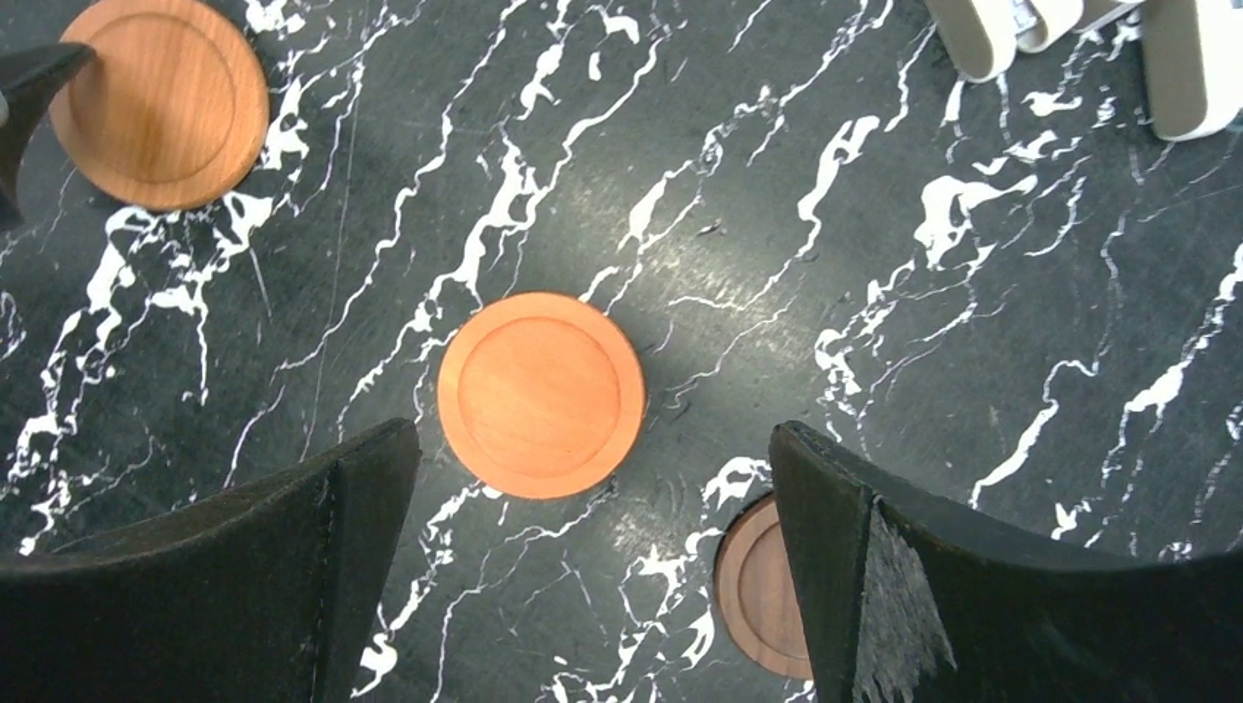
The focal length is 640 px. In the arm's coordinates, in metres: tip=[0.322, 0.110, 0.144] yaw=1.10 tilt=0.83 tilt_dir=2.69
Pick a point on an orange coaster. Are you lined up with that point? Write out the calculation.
Orange coaster: at (541, 399)
Going straight down, the gripper lands at: (608, 386)
Offset right in the picture ~ -0.029 m
Offset up in the picture ~ -0.006 m
Picture right, in the arm's axes = (cos(yaw), sin(yaw)) = (cos(1.10), sin(1.10)) = (0.454, 0.891)
Picture up, in the arm's axes = (-sin(yaw), cos(yaw)) = (-0.891, 0.454)
Move = offset right * picture right + offset up * picture up = -0.029 * (0.454, 0.891) + (-0.006) * (-0.891, 0.454) = (-0.008, -0.029) m
New position = tip + move = (0.322, 0.110) + (-0.008, -0.029) = (0.314, 0.081) m
Distance to move = sqrt((-0.008)**2 + (-0.029)**2) = 0.030 m
Lined up (within 0.02 m)? 0.030 >= 0.02, so no
